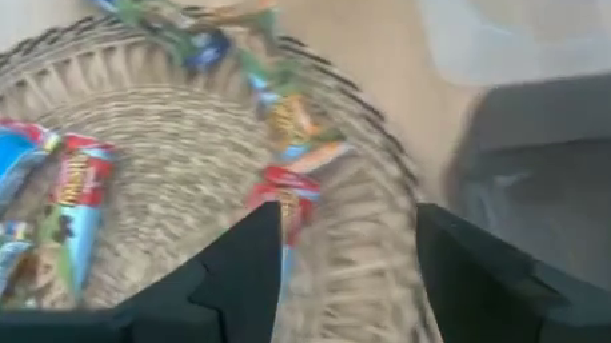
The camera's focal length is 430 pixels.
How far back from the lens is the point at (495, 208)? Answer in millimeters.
271 millimetres
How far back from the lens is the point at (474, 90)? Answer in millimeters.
298 millimetres
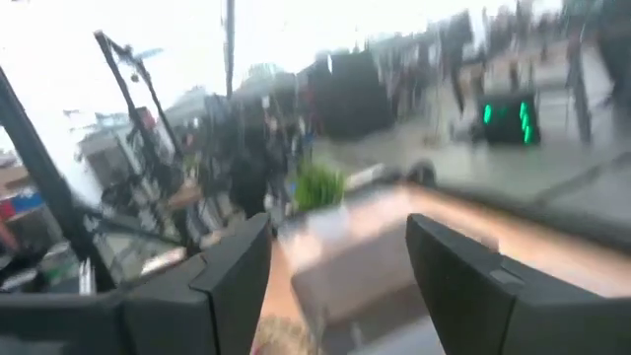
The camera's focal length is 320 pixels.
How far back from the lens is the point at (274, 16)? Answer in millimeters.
3197 millimetres
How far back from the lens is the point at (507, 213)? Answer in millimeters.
493 millimetres
